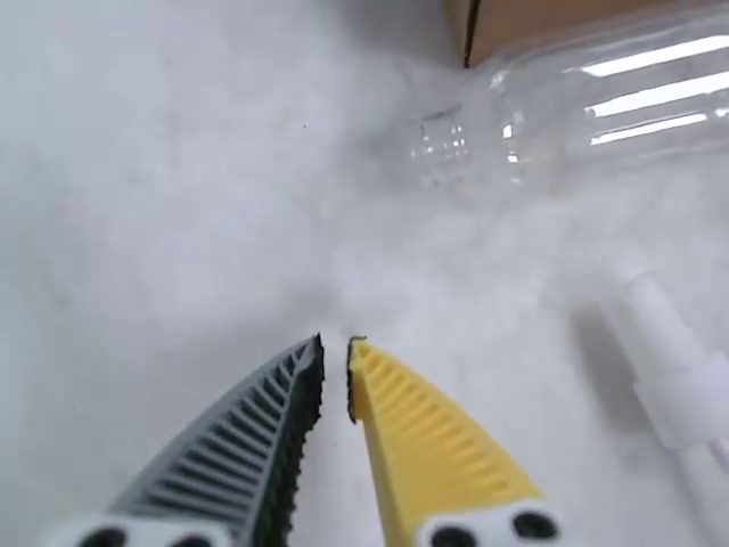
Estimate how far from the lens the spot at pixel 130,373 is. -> roughly 0.150 m
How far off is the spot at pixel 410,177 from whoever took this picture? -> roughly 0.155 m
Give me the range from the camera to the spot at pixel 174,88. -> roughly 0.168 m
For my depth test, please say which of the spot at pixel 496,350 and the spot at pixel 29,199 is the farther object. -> the spot at pixel 29,199
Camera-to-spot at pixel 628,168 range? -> roughly 0.150 m
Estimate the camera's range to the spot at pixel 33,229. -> roughly 0.162 m
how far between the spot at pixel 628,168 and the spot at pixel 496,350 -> roughly 0.066 m
